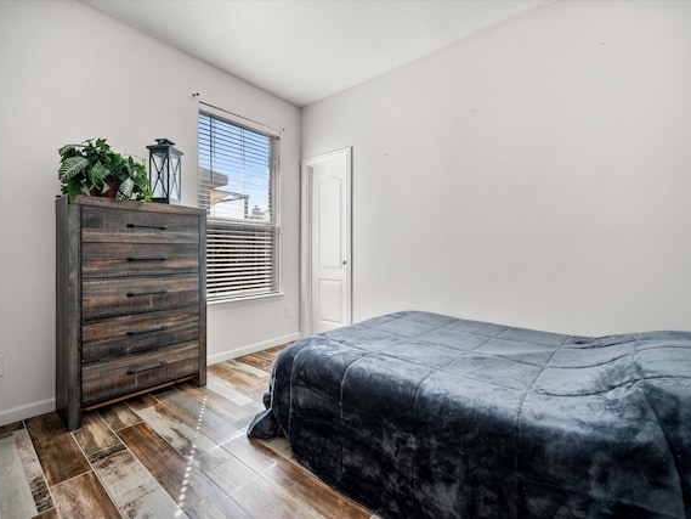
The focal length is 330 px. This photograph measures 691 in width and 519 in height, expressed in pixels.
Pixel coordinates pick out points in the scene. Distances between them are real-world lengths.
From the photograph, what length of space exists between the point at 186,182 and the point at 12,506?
2.19m

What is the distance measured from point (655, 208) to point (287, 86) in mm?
3147

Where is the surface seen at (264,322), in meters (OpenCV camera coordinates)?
(-0.84, 0.65, 3.43)

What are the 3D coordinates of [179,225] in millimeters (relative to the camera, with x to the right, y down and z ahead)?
(-1164, -239, 2340)

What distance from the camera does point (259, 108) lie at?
3364 mm

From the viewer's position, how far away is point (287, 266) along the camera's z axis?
367 cm

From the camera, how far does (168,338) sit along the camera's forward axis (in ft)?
7.53

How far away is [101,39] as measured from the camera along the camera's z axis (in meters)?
2.34

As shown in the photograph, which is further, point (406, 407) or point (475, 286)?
point (475, 286)

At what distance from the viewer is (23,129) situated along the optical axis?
2.06 meters

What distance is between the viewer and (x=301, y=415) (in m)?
1.57

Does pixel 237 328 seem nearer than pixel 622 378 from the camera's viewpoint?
No

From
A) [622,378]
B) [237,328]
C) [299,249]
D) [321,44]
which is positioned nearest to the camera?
[622,378]

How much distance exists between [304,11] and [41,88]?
5.75 feet

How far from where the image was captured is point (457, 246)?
2.65m

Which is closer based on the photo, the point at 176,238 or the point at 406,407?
the point at 406,407

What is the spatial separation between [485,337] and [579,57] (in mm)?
1884

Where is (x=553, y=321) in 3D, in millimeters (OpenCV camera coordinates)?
(1412, 420, 2213)

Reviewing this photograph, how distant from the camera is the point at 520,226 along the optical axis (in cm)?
234

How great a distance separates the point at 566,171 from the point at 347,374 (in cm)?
194

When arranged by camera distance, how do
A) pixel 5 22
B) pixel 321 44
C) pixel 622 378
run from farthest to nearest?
pixel 321 44 → pixel 5 22 → pixel 622 378

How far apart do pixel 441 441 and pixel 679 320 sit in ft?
5.62

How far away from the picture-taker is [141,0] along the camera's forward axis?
2.23 meters
